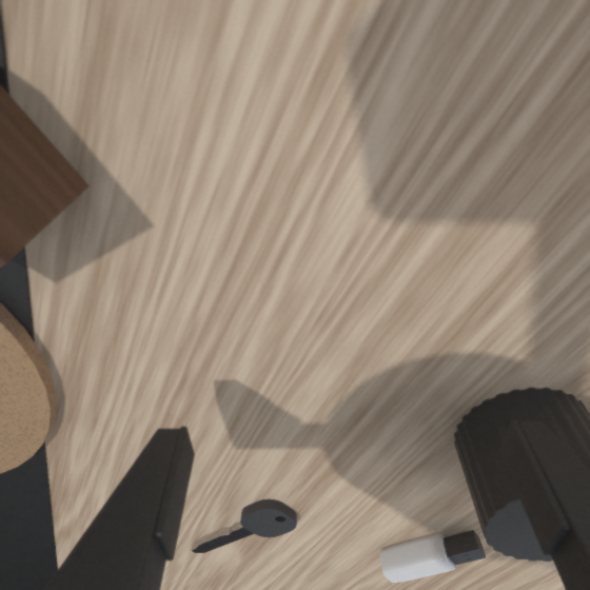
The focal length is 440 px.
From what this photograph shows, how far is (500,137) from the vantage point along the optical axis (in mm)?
82

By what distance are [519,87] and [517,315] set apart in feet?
0.17

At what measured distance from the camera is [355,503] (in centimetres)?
15.8

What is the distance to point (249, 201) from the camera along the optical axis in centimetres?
9.1

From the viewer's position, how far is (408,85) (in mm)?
78

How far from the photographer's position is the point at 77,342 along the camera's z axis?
0.12 m

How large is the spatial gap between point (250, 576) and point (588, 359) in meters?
0.17

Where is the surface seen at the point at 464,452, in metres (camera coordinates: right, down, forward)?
(0.049, 0.046, 0.126)

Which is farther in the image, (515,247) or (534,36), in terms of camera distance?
(515,247)

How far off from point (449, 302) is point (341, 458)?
6.7cm

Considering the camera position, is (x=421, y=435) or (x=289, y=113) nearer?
(x=289, y=113)

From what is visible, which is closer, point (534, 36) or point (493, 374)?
point (534, 36)

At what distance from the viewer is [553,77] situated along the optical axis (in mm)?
76

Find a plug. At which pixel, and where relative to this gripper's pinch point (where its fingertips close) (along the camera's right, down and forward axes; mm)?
(430, 555), offset (38, 63, 59)

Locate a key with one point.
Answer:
(252,522)

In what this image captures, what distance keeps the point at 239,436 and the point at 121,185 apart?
84 millimetres

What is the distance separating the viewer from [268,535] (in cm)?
16.6

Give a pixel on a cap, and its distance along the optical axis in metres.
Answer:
[491,469], 0.112 metres

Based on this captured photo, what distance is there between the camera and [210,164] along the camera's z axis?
0.09 metres

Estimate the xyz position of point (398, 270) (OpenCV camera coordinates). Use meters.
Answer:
(0.024, -0.006, 0.100)
